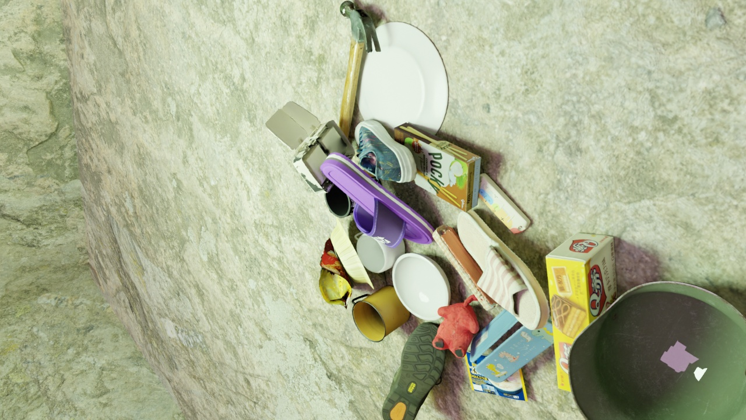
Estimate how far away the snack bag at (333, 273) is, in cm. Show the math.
Edge pixels: (330, 239), (330, 304)
Real size ≈ 15.2 cm
Apparent size = 304 − 239 = 65 px
Focal length ≈ 530 px
Depth = focal length × real size ÷ apparent size = 530 × 15.2 ÷ 65 = 123.9 cm
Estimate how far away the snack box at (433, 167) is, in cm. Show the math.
Edge pixels: (395, 138), (480, 181)
Real size ≈ 17.6 cm
Apparent size = √((480 − 395)² + (181 − 138)²) = 95 px
Depth = focal length × real size ÷ apparent size = 530 × 17.6 ÷ 95 = 98.2 cm
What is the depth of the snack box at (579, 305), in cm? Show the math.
Edge pixels: (557, 246), (569, 390)
Real size ≈ 22.5 cm
Apparent size = √((569 − 557)² + (390 − 246)²) = 144 px
Depth = focal length × real size ÷ apparent size = 530 × 22.5 ÷ 144 = 82.8 cm
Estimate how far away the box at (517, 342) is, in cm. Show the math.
Edge pixels: (479, 373), (549, 321)
Real size ≈ 16.0 cm
Apparent size = √((549 − 479)² + (373 − 321)²) = 87 px
Depth = focal length × real size ÷ apparent size = 530 × 16.0 ÷ 87 = 97.5 cm
